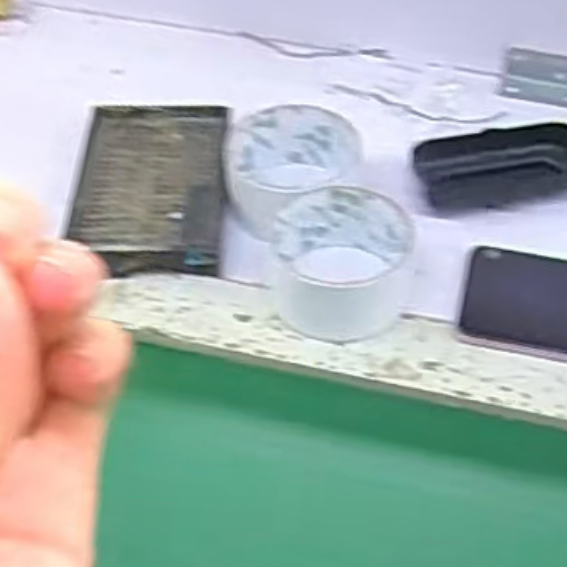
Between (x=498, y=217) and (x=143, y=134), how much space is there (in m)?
0.23

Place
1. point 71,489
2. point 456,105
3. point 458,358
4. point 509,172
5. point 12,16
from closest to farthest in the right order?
point 71,489, point 458,358, point 509,172, point 456,105, point 12,16

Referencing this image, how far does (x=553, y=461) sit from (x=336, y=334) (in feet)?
0.61

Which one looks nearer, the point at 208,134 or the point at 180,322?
the point at 180,322

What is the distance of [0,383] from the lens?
148mm

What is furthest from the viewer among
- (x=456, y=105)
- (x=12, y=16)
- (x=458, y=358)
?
(x=12, y=16)

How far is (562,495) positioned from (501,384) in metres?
0.14

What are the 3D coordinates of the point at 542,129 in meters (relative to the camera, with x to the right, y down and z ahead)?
(0.164, -0.098, 0.581)

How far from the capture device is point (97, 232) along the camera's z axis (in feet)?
1.79

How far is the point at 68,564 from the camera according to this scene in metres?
0.18

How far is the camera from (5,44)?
2.304 ft

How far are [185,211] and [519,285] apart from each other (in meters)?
0.20

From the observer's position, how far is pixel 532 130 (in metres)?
0.58

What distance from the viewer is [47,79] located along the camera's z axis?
0.67m

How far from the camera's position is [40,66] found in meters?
0.68

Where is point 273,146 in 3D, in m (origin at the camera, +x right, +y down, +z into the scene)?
(-0.006, -0.087, 0.593)

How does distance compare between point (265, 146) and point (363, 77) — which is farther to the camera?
point (363, 77)

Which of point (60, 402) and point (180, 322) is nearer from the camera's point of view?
point (60, 402)

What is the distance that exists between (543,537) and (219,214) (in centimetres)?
29.7

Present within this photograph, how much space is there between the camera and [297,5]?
2.626 ft

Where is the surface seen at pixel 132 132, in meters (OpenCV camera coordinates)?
(-0.097, -0.097, 0.606)

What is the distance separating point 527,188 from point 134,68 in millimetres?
297

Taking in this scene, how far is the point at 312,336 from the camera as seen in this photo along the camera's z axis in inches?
20.06
